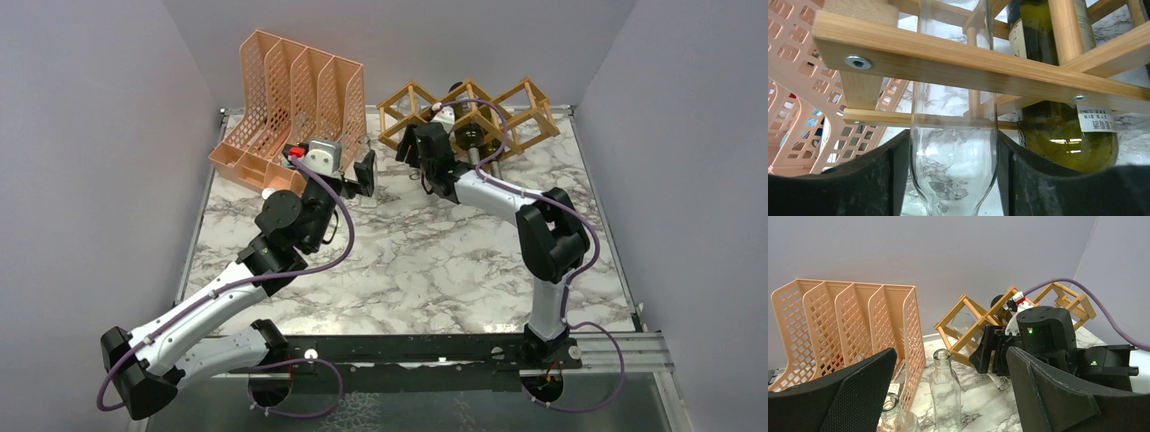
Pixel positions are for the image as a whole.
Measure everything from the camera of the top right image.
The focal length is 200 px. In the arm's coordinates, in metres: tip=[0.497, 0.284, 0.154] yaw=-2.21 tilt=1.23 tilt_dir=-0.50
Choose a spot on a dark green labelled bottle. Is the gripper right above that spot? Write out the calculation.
Dark green labelled bottle: at (1061, 140)
Going straight down, the gripper lands at: (953, 134)
Offset right in the image ~ 0.076 m
Offset up in the image ~ -0.006 m
Image right, in the arm's axes = (cos(yaw), sin(yaw)) = (cos(-2.21), sin(-2.21)) = (-0.597, -0.803)
Image up, in the arm's axes = (-sin(yaw), cos(yaw)) = (0.803, -0.597)
Move = offset right * image right + offset up * image up = 0.076 * (-0.597, -0.803) + (-0.006) * (0.803, -0.597) = (-0.050, -0.057) m
Target = tip + move = (0.497, 0.284) + (-0.050, -0.057) = (0.447, 0.227) m
Length of the move = sqrt((-0.050)**2 + (-0.057)**2) = 0.076 m
Lined up (within 0.02 m)? 0.076 >= 0.02, so no
